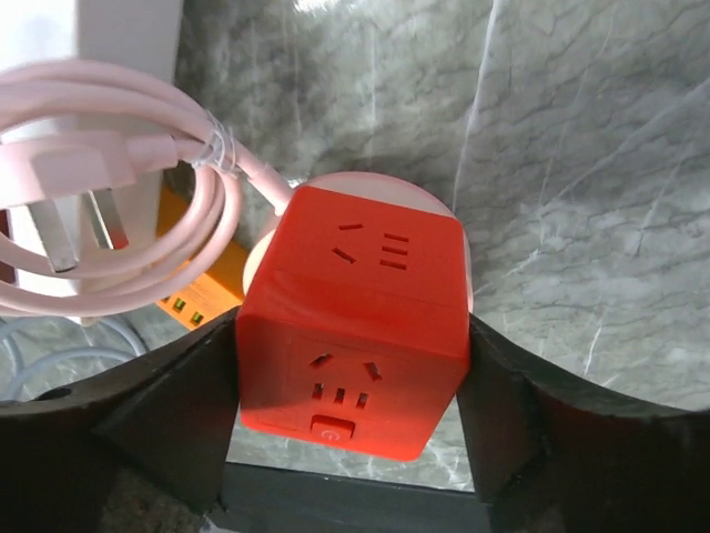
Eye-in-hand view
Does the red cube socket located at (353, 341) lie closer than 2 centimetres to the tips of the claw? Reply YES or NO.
NO
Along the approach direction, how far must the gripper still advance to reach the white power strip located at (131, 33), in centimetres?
6.3 centimetres more.
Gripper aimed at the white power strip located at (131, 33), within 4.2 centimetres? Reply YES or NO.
NO
